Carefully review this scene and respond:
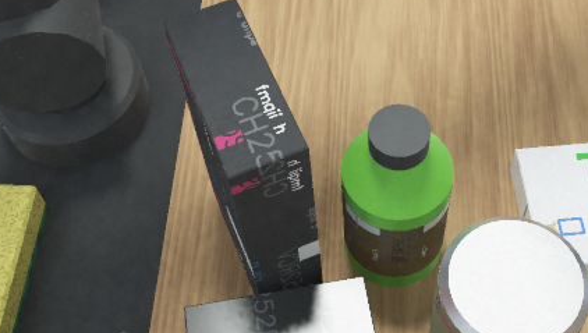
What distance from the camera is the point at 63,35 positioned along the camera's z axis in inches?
18.98

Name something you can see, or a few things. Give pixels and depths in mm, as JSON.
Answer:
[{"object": "bottle", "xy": [396, 197], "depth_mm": 443}, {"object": "box", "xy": [248, 146], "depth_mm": 375}]

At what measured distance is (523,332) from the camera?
0.380m

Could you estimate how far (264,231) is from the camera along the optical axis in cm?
42.0

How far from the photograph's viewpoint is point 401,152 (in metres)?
0.424
